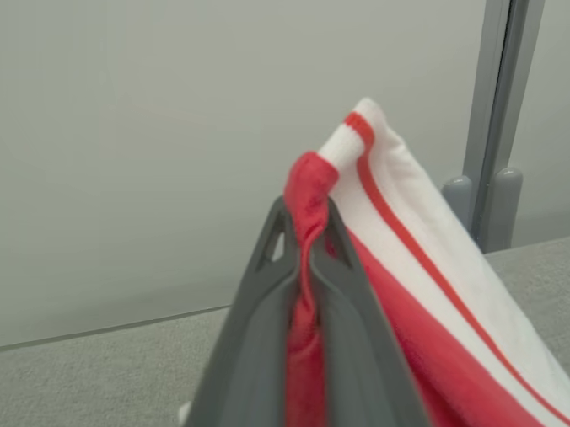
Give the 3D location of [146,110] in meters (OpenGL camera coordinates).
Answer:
(-0.141, 0.105, -0.429)

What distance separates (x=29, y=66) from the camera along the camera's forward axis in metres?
0.396

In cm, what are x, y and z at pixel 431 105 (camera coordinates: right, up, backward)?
(16.3, 11.9, -44.2)

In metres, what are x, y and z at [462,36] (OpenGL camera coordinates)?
(0.182, 0.181, -0.399)

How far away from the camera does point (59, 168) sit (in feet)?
1.519

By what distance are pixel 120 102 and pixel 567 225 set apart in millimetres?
604

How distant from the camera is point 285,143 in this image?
1.507ft

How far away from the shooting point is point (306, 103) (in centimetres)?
43.3

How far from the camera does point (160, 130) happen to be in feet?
1.451

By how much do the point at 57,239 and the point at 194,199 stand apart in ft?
0.577

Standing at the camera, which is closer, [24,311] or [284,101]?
[284,101]

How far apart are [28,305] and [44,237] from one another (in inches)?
4.93

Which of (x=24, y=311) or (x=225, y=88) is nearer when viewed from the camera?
(x=225, y=88)

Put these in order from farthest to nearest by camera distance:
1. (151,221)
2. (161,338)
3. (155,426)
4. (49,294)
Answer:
(49,294)
(151,221)
(161,338)
(155,426)

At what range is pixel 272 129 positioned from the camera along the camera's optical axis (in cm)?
44.9

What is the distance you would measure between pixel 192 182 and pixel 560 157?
0.459 meters

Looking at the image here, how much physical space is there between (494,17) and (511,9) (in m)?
0.020

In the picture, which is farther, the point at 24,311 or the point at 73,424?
the point at 24,311

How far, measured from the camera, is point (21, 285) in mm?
558

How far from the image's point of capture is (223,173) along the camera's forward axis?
1.569ft

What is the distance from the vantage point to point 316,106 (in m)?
0.435

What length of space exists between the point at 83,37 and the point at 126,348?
28.6 cm

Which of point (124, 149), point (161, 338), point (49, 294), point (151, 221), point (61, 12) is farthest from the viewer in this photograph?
point (49, 294)
